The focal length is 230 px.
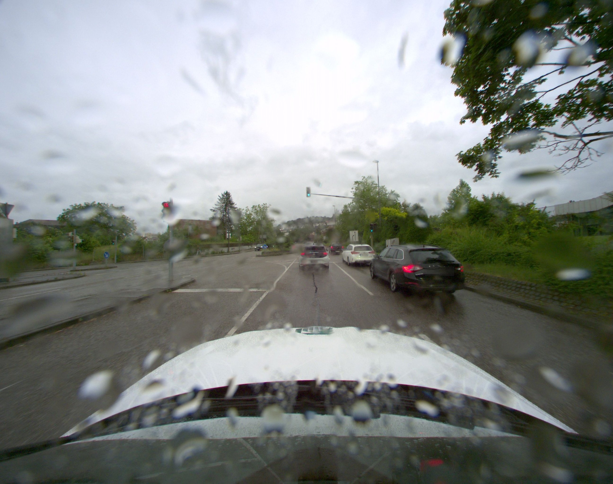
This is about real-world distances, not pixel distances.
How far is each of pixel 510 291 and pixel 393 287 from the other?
3.06 m

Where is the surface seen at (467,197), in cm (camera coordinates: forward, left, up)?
(3761, -2573, 703)

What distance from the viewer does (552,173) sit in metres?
7.51

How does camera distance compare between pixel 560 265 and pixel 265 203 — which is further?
pixel 265 203

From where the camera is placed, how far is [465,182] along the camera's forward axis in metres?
39.6

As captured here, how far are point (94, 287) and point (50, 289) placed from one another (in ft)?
4.92

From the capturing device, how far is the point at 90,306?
537 cm

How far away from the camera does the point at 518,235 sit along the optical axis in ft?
36.8

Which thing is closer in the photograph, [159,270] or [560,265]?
[560,265]

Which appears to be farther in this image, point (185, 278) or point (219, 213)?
point (219, 213)

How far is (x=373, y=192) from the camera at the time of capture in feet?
149

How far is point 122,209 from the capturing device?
67530mm

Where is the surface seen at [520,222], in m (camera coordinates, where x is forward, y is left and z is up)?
(11.25, -10.28, 0.89)

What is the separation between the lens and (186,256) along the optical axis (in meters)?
34.8

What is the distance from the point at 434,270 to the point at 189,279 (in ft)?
29.9

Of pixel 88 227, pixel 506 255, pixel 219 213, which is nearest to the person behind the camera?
pixel 506 255

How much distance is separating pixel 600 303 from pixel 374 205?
43680mm

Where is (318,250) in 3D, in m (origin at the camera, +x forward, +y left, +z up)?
(12.87, -0.45, -0.53)

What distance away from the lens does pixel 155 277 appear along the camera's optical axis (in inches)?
473

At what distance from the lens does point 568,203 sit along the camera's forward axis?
41199 millimetres

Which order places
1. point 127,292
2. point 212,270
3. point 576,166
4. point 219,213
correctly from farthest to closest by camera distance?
point 219,213
point 212,270
point 576,166
point 127,292

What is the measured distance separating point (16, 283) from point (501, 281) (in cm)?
1930

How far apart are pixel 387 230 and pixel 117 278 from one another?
2104cm
